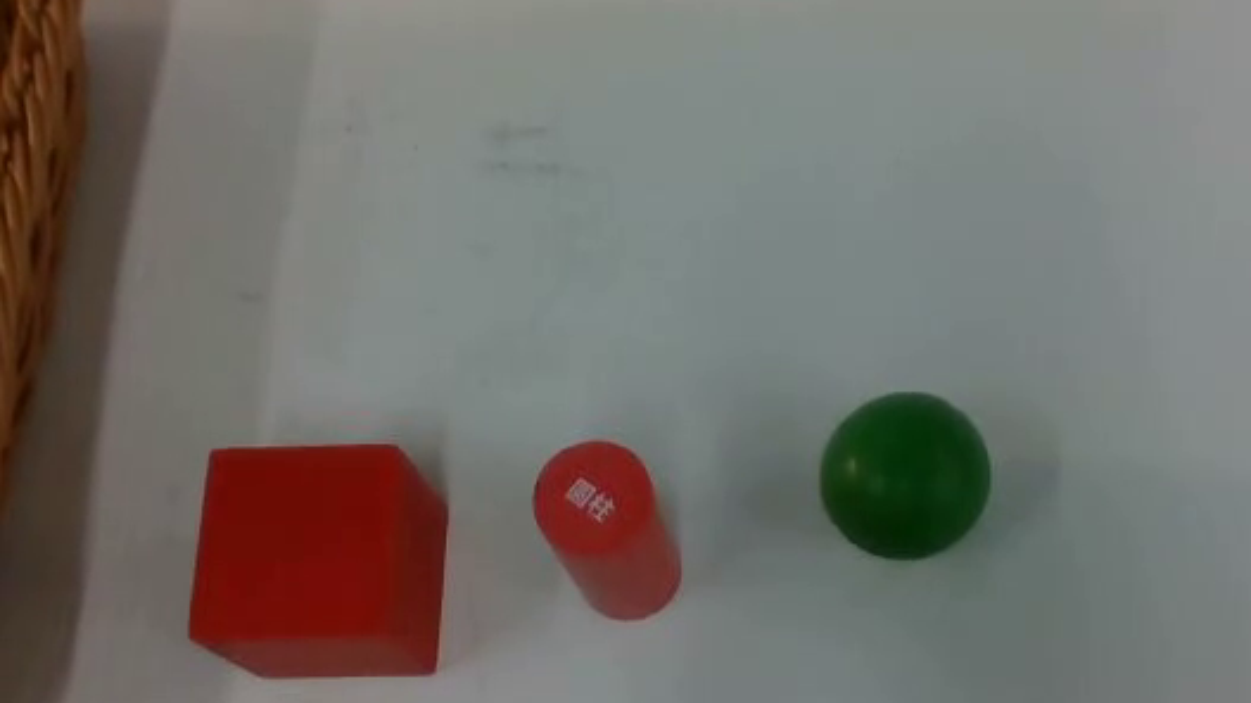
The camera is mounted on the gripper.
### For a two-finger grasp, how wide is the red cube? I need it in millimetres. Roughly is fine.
63 millimeters

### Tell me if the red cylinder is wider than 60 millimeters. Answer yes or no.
no

